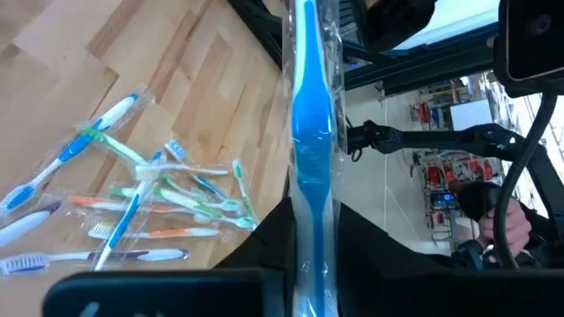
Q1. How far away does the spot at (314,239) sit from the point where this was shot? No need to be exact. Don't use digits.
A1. eight centimetres

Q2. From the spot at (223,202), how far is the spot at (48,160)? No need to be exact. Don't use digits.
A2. twenty-three centimetres

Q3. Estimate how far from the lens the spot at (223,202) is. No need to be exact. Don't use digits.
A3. forty-five centimetres

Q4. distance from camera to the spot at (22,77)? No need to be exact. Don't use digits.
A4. twenty-seven centimetres

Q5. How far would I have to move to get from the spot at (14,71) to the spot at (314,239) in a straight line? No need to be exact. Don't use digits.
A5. thirty-three centimetres

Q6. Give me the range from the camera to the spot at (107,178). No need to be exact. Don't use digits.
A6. thirty-one centimetres

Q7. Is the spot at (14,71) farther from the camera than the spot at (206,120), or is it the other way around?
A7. the spot at (206,120)

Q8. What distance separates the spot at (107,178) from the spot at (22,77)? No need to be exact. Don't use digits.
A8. twelve centimetres

